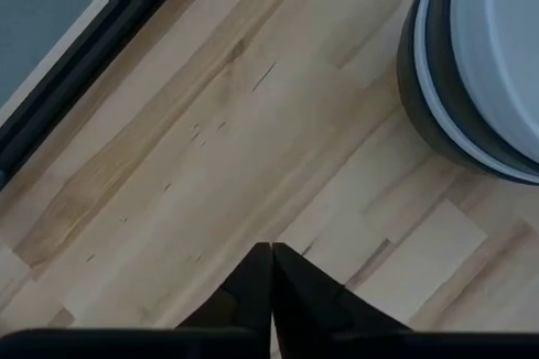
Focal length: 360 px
In the gripper's forward direction, the gap from the tips to the white bowl at 524,83 measures 0.042 m.
I need to move sideways to line up with the white bowl at 524,83, and the move is 0.093 m right.
